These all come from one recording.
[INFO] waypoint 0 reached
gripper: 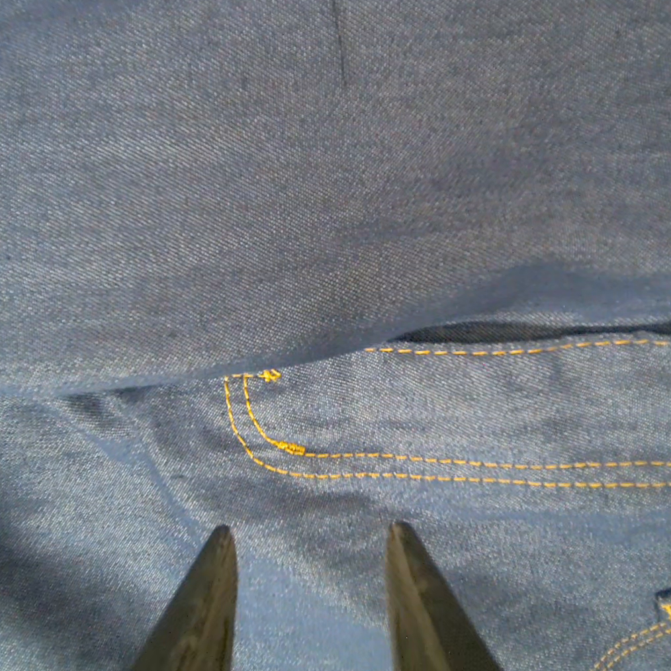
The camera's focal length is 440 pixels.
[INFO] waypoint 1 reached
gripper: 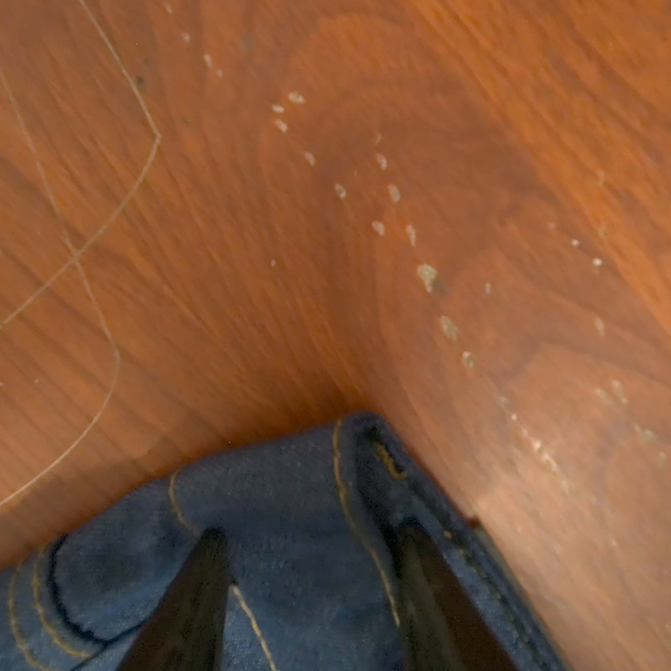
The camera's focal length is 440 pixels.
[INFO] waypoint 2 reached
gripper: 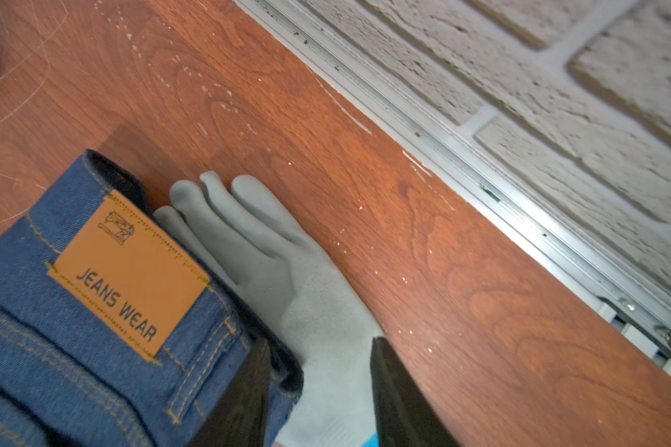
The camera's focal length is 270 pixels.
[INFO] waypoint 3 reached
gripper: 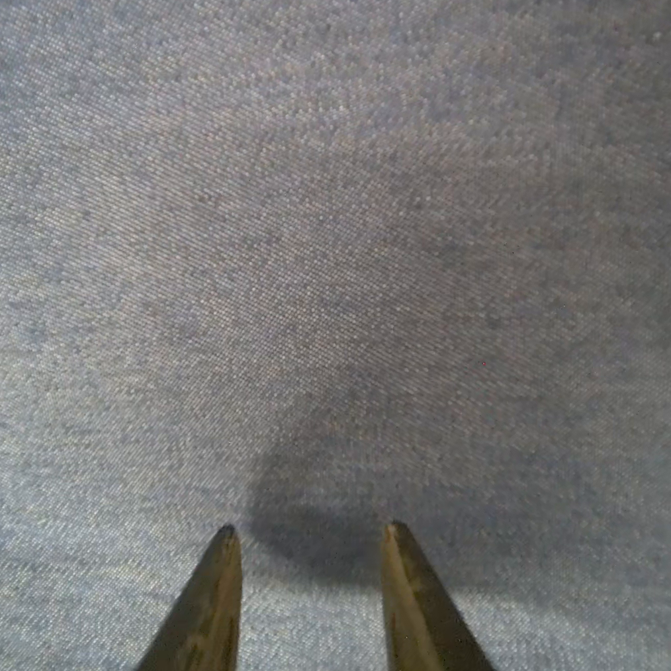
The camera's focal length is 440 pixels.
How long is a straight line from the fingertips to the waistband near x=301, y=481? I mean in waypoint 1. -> 17 mm
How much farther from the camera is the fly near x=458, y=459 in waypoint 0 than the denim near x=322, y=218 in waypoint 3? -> 59 mm
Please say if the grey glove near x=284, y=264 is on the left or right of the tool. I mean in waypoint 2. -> left
